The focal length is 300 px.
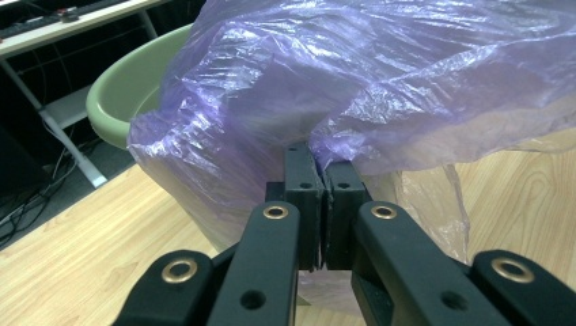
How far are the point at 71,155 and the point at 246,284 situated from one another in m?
2.140

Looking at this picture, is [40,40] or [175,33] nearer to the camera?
[175,33]

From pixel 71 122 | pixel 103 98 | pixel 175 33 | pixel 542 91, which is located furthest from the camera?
pixel 71 122

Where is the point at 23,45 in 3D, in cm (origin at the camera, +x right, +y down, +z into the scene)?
(-101.0, -45.0, 112.0)

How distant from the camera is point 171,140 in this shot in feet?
0.352

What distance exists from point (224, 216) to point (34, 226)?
5.787 feet

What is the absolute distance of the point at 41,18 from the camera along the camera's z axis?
137.8 centimetres

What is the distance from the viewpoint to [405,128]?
0.102m

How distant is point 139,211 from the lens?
383 millimetres

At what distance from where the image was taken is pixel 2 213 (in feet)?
4.950

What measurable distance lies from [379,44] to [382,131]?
36mm

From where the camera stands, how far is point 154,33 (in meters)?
1.811

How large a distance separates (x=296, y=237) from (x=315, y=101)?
0.198 feet

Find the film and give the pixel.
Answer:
(381, 82)

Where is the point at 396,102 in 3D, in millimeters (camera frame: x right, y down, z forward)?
(37, -21, 102)

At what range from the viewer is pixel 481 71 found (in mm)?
101

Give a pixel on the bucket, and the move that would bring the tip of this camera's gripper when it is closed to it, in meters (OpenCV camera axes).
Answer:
[128, 88], offset (-0.123, -0.060, 0.094)

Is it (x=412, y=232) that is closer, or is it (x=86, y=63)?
(x=412, y=232)

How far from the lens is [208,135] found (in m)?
0.111
